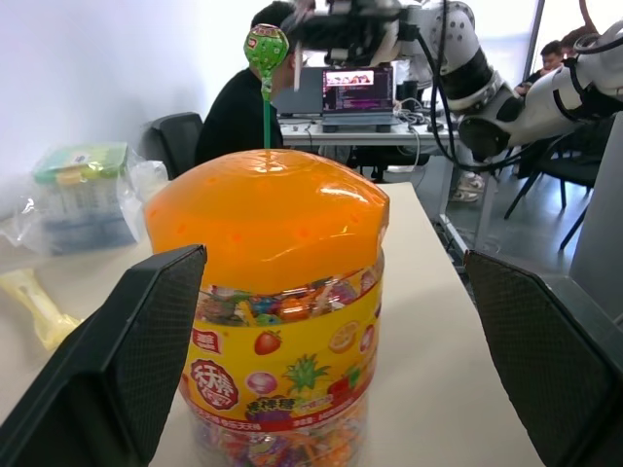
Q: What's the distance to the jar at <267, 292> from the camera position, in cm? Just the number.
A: 16.4
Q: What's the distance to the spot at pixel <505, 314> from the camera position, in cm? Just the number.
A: 8.2
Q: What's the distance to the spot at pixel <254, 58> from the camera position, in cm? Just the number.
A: 20.9
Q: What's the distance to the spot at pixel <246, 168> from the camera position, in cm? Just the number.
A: 19.8
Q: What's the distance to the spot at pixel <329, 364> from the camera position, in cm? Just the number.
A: 19.4
